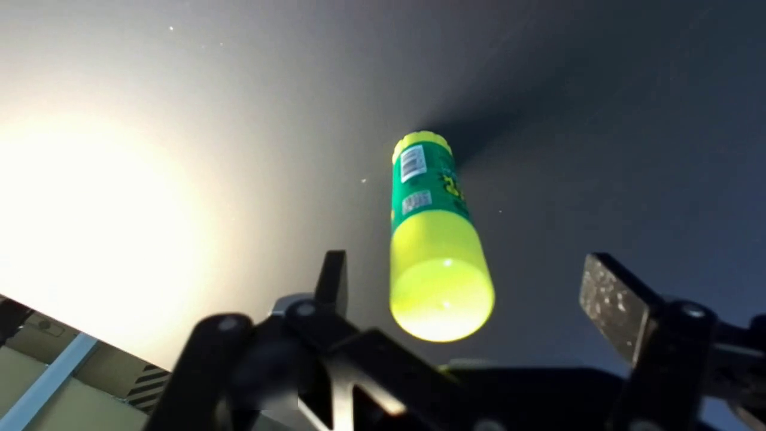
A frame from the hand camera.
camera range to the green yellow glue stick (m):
0.127
